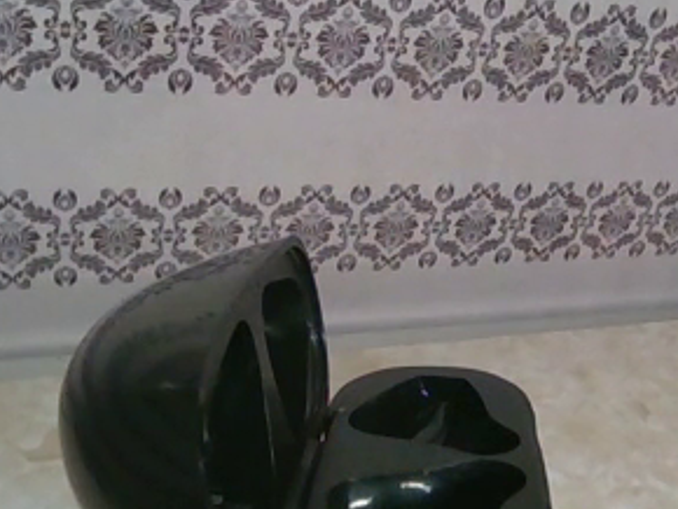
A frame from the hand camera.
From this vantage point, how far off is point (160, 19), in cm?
49.0
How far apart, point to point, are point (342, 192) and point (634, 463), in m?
0.255
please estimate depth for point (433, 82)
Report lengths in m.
0.560
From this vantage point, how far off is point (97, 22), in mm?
482
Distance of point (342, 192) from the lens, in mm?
591
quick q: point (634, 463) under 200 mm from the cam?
No
